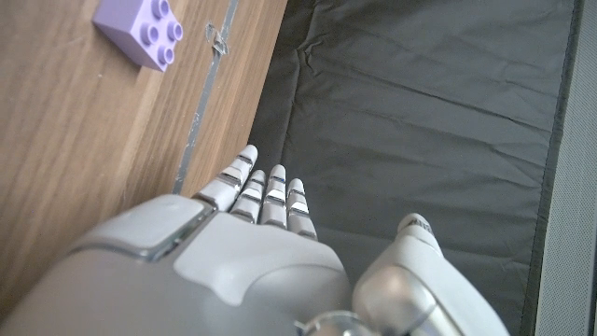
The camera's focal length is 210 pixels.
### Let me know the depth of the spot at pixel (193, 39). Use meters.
~0.186 m

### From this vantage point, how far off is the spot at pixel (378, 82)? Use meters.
~0.547 m

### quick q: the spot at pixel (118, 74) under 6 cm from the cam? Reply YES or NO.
NO

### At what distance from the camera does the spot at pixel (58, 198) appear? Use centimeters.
~10.8 cm

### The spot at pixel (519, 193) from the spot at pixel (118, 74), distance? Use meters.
~0.869 m

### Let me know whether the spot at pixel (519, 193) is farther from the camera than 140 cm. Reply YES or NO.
NO

